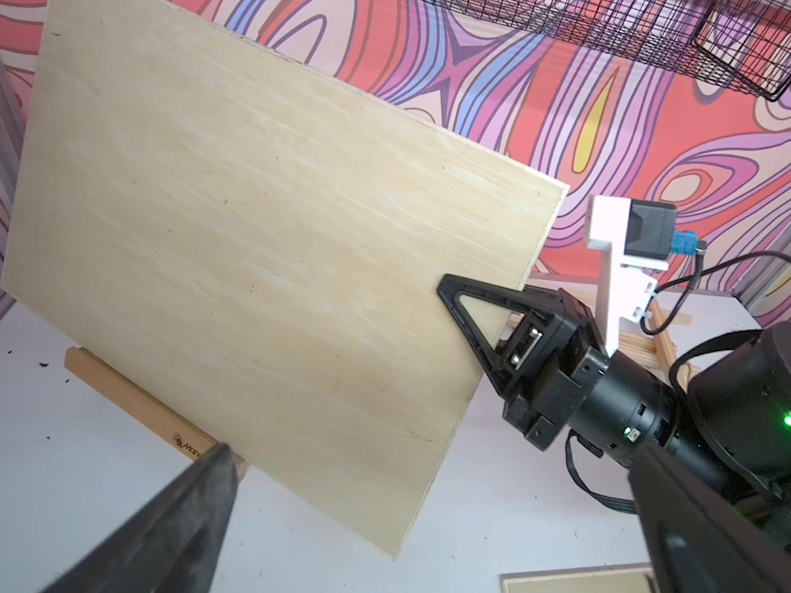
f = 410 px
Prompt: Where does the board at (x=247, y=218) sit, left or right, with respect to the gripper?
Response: left

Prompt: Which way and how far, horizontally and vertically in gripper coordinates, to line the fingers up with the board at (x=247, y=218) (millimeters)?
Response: 133 mm left; 30 mm down

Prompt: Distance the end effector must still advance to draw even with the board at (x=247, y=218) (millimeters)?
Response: 202 mm

